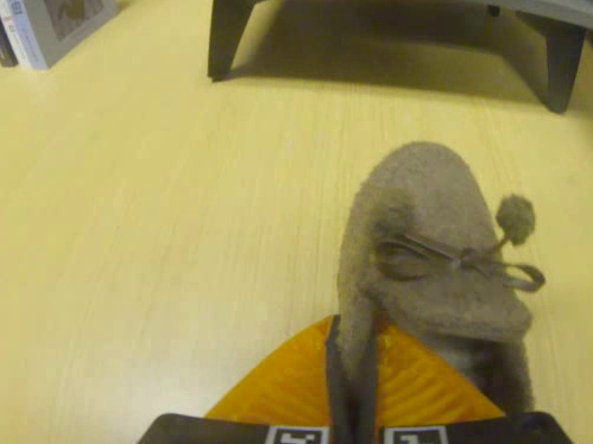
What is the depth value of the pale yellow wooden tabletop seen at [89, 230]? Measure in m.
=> 0.248 meters
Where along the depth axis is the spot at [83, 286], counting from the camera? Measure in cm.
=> 22.4 centimeters
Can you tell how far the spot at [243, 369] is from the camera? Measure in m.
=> 0.195 meters
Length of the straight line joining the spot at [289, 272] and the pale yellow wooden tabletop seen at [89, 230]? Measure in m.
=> 0.145 meters
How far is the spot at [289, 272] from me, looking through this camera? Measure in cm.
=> 22.6 centimeters
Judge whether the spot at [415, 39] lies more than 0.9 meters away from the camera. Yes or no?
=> no
